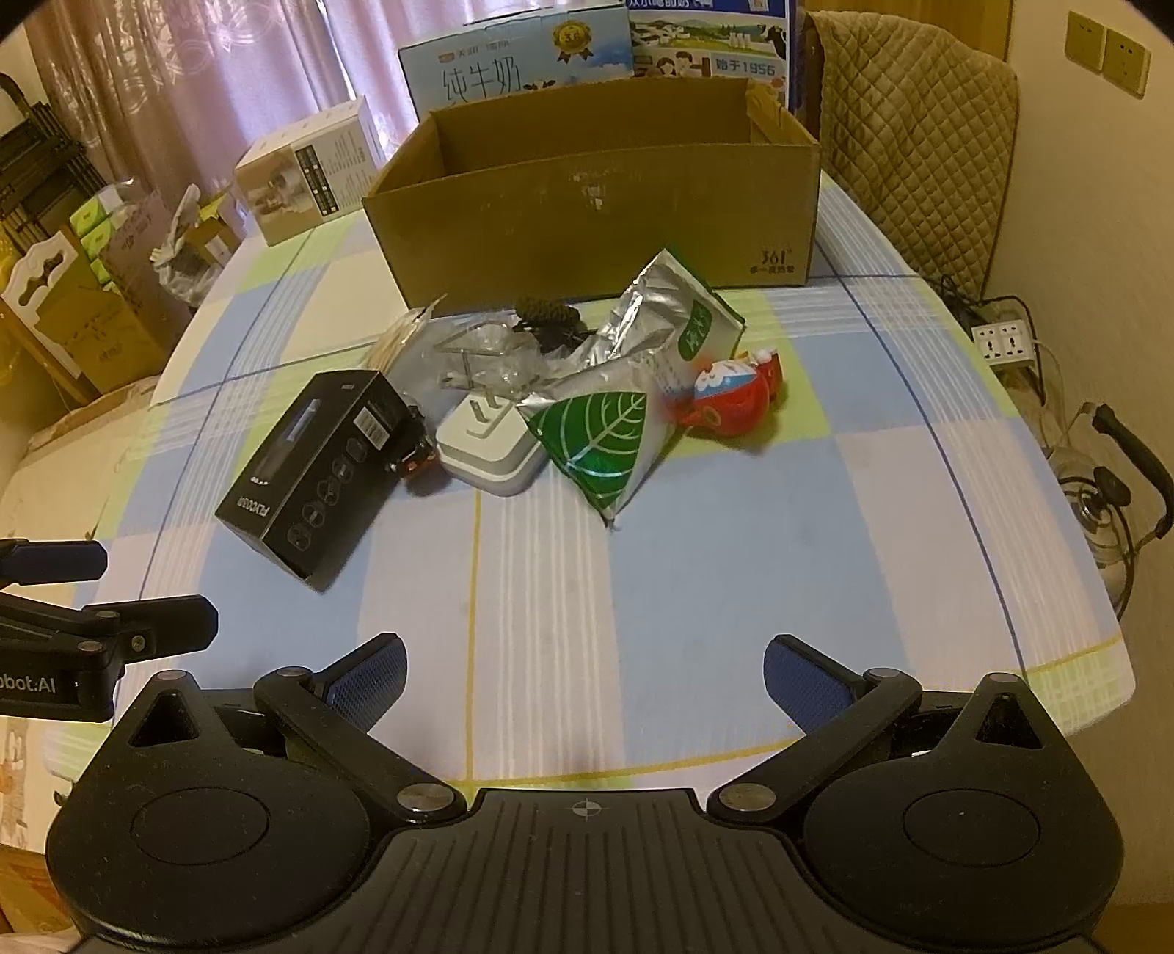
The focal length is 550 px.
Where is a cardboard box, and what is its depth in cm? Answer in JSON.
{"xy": [552, 194], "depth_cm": 33.8}
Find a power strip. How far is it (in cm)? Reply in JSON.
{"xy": [1004, 343], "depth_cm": 65.7}
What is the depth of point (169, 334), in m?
0.97
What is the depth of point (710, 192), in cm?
33.4
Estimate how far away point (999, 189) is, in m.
0.63
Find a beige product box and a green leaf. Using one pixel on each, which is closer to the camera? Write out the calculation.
Beige product box: pixel (307, 173), depth ≈ 53.1 cm
Green leaf: pixel (588, 435), depth ≈ 29.5 cm
Comparison: 29.5 < 53.1
Closer to the camera: green leaf
